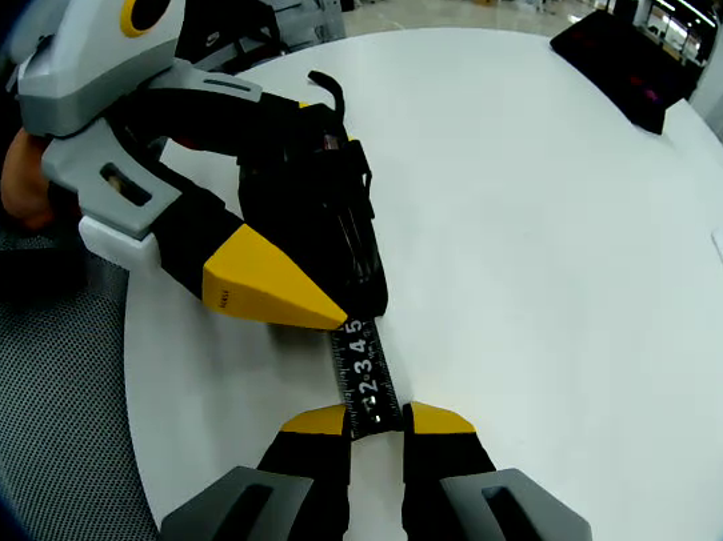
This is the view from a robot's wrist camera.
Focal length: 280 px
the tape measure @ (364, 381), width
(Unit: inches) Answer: About 0.8 in
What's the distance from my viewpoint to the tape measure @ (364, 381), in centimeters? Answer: About 10.8 cm
